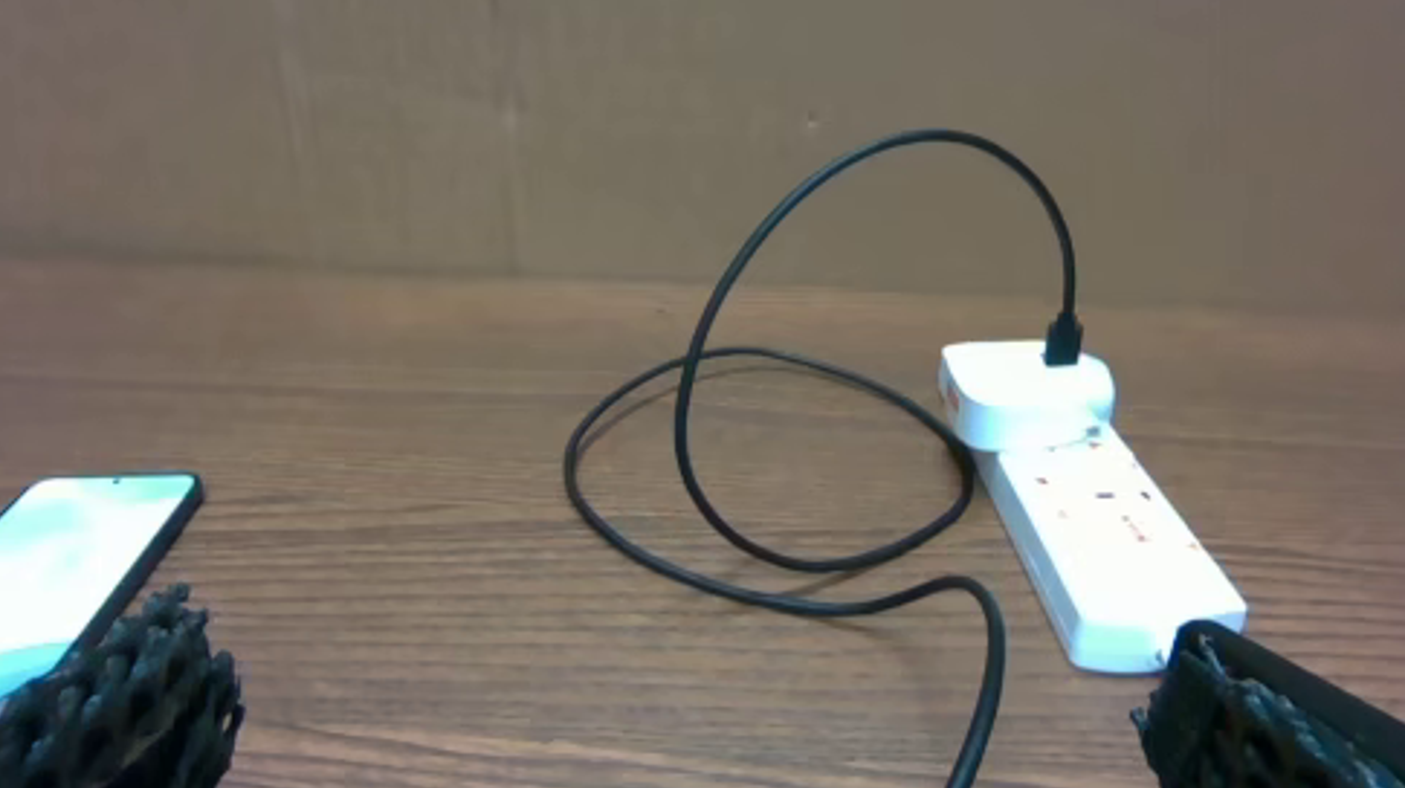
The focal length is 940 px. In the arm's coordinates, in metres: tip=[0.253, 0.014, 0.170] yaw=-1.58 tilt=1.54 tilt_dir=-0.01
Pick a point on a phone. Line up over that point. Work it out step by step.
Phone: pixel (56, 566)
Spot straight below the gripper: below the picture
Error right in the picture: about -0.253 m
Error up in the picture: about 0.211 m
Picture right, in the arm's axes = (cos(yaw), sin(yaw)) = (cos(-1.58), sin(-1.58)) = (-0.009, -1.000)
Picture up, in the arm's axes = (-sin(yaw), cos(yaw)) = (1.000, -0.009)
Move = error right * picture right + error up * picture up = -0.253 * (-0.009, -1.000) + 0.211 * (1.000, -0.009) = (0.213, 0.251) m
Target = tip + move = (0.253, 0.014) + (0.213, 0.251) = (0.466, 0.265) m
Distance to move = sqrt(0.213^2 + 0.251^2) = 0.329 m
Lined up before the move (within 0.02 m)? 0.329 >= 0.02, so no
